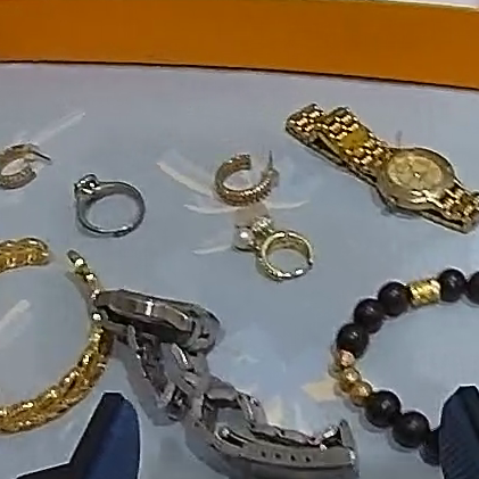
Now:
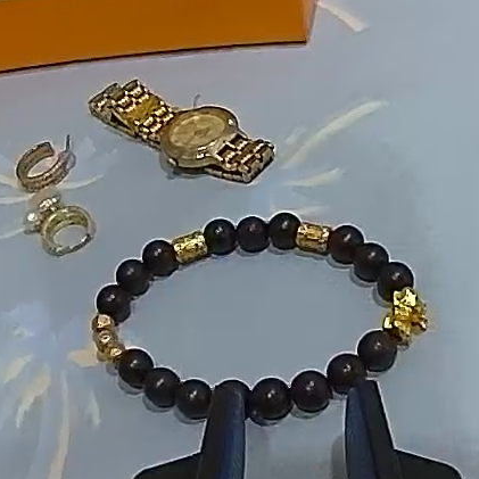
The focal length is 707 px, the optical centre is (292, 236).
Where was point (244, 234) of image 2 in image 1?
[474, 287]
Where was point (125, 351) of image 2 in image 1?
[373, 391]
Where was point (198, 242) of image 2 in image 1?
[433, 289]
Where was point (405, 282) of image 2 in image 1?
out of view
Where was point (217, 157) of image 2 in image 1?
[437, 203]
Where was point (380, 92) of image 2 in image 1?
out of view
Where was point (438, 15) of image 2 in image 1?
out of view
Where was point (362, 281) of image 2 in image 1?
out of view
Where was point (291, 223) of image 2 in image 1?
out of view
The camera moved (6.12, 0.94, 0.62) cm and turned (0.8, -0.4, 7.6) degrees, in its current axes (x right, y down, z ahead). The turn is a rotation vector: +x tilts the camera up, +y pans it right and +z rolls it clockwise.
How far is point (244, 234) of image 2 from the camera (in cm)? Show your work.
In image 1: (474, 287)
Lens distortion: too large to triangulate
Depth ≈ 17.0 cm
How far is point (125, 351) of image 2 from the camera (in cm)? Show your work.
In image 1: (373, 391)
Lens distortion: small
With the camera's turn undone = (373, 391) rotated by (-0.8, 0.4, -7.6) degrees = (399, 389)
Disparity in x = 399 − 125 = 274 px
Pixels from centre = 399 − 292 = 107 px
Depth = (focal length × move right − pixels from centre × move ahead) ÷ disparity = (707 × 6.12 − 107 × 0.62) ÷ 274 = (4326.84 − 66.34) ÷ 274 = 4260.5 ÷ 274 = 15.5 cm
